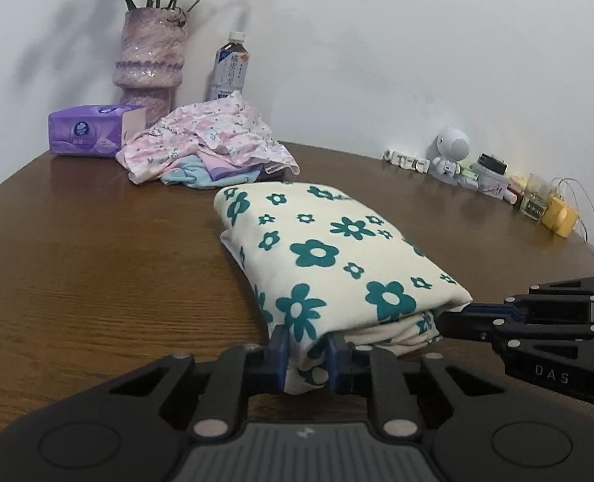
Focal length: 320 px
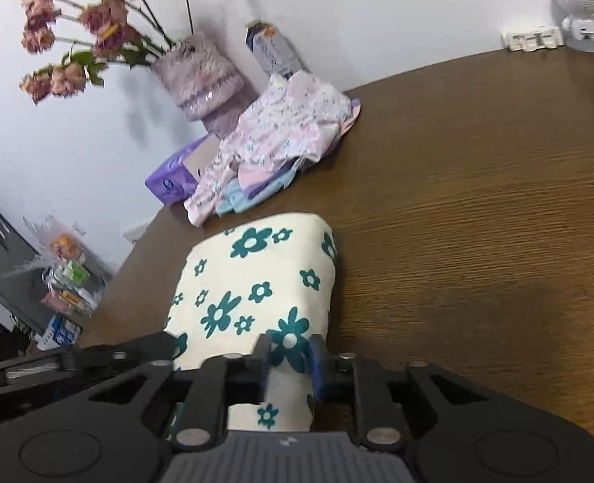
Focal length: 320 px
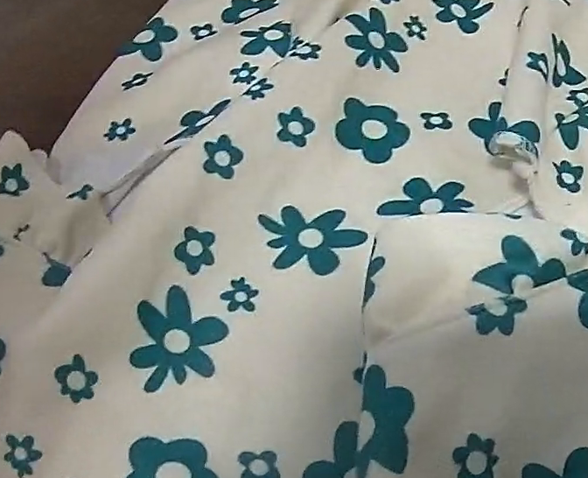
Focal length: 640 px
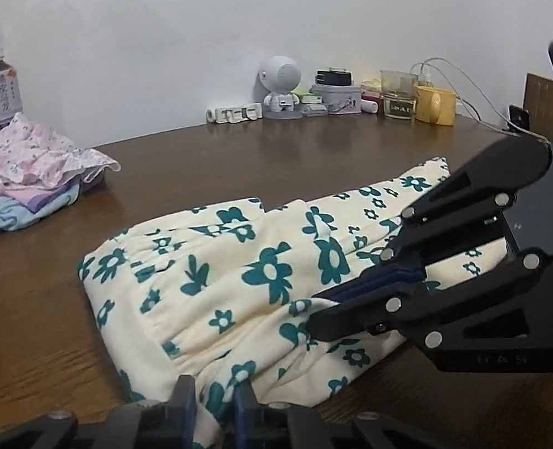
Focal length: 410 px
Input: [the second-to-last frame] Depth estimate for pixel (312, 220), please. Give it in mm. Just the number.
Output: 217
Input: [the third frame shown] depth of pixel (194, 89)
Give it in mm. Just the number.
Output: 279
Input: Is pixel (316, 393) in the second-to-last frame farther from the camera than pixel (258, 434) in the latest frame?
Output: Yes.
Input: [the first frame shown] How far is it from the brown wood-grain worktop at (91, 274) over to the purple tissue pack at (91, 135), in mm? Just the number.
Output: 285
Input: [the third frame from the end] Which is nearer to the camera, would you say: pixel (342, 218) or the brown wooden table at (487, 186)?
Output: brown wooden table at (487, 186)
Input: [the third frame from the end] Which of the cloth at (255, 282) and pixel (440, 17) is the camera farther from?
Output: pixel (440, 17)
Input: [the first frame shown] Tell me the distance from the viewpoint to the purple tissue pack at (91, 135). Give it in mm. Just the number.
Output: 379
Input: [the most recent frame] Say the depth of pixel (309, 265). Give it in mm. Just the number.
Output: 211
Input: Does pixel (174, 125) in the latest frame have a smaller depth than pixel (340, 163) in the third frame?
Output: No.
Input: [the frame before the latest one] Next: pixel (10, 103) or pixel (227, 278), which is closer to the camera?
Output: pixel (227, 278)
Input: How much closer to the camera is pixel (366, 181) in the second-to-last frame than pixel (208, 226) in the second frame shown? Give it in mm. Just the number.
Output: 212
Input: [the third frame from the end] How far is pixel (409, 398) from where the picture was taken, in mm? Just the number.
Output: 78
